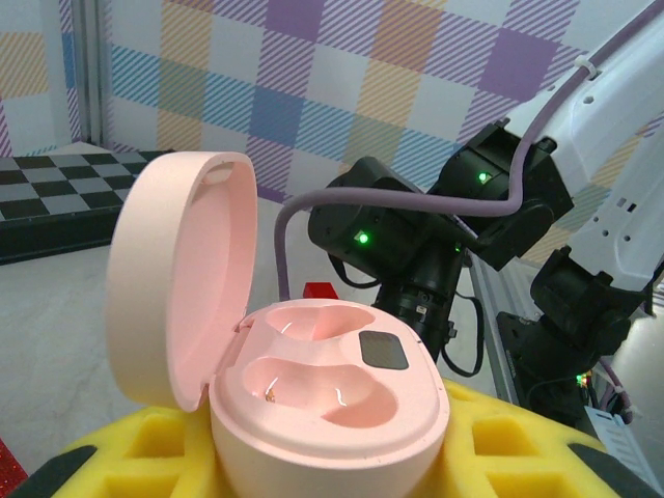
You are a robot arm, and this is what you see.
- So which is further, the open pink charging case at (323,389) or the surface at (493,141)? Answer in a sentence.
- From the camera's viewpoint, the farther of the open pink charging case at (323,389) and the surface at (493,141) is the surface at (493,141).
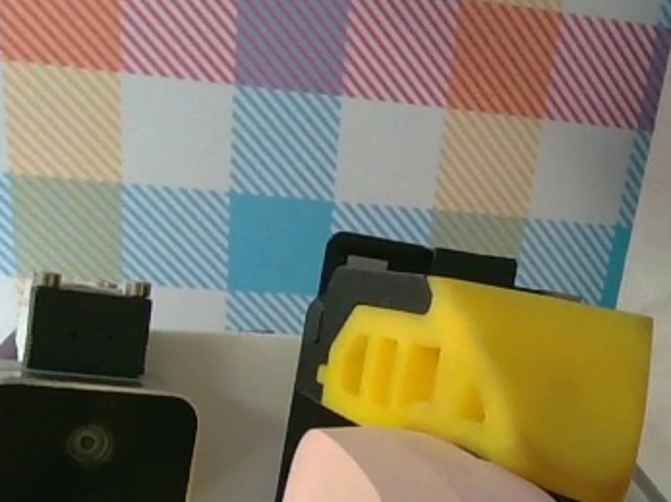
- So which is further, the surface at (188,14) or the surface at (412,373)? Answer in a sentence.
- From the camera's viewpoint, the farther of the surface at (188,14) and the surface at (412,373) is the surface at (188,14).
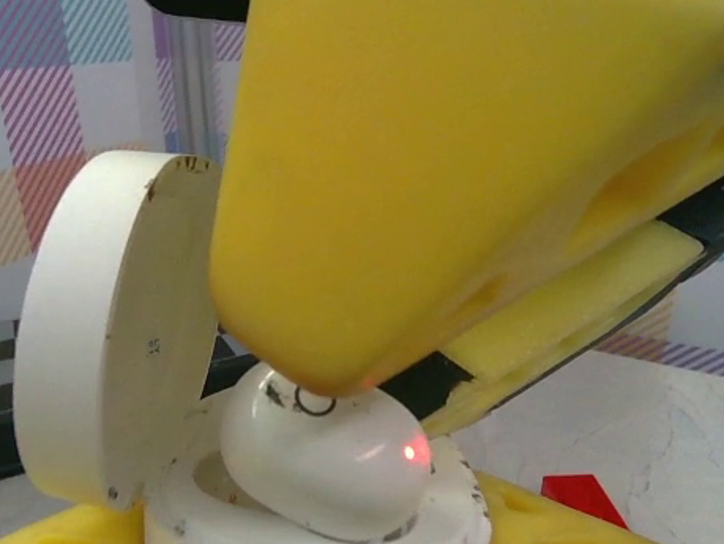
- So which is further, the surface at (108,119) or the surface at (601,297)? Answer in a sentence.
- From the camera's viewpoint, the farther of the surface at (108,119) and the surface at (601,297) is the surface at (108,119).
